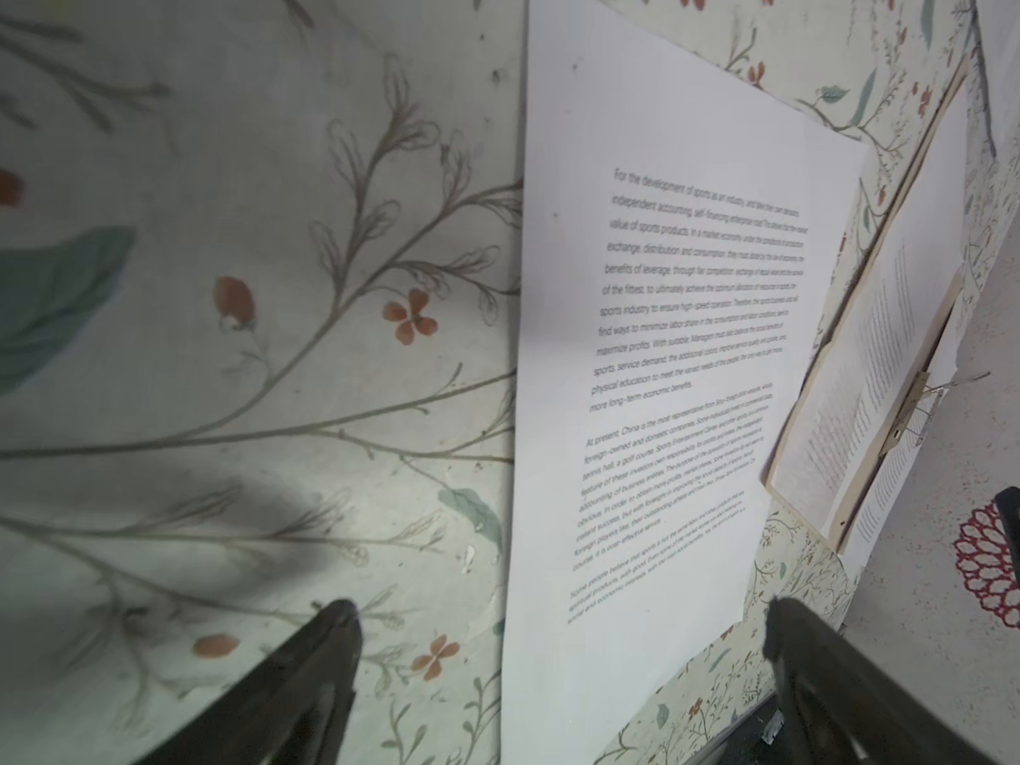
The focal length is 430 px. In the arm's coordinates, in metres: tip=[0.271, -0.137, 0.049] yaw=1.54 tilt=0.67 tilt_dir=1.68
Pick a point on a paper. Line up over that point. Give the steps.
Paper: at (688, 187)
Spot straight below the gripper: (469, 512)
Error right in the image ≈ 0.089 m
Error up in the image ≈ 0.085 m
Image right, in the arm's axes = (cos(yaw), sin(yaw)) = (cos(1.54), sin(1.54)) = (0.031, 1.000)
Image up, in the arm's axes = (-sin(yaw), cos(yaw)) = (-1.000, 0.031)
Move = error right * image right + error up * image up = 0.089 * (0.031, 1.000) + 0.085 * (-1.000, 0.031) = (-0.082, 0.092) m
Target = tip + move = (0.271, -0.137) + (-0.082, 0.092) = (0.189, -0.045) m
Distance to move = sqrt((-0.082)^2 + 0.092^2) = 0.123 m
Lined up before the move (within 0.02 m)? 0.123 >= 0.02, so no
